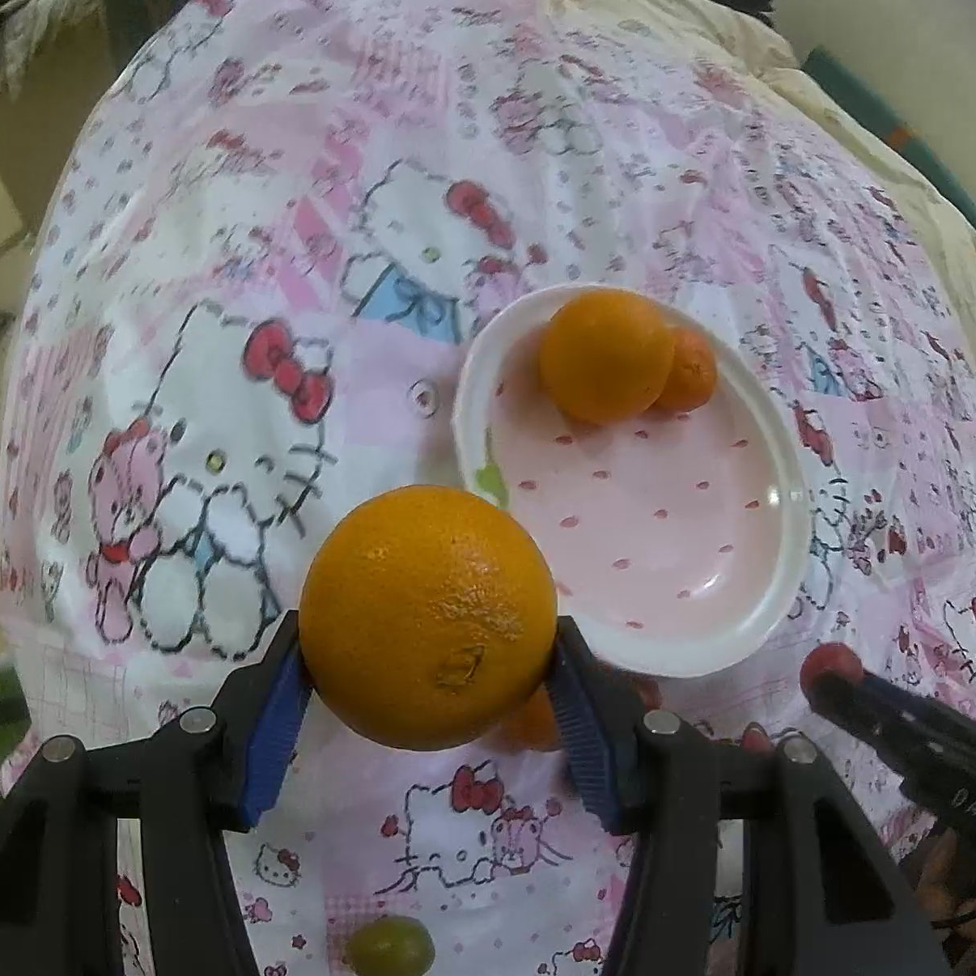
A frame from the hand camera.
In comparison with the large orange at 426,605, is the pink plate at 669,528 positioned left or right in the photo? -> right
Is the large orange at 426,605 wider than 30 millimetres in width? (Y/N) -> Y
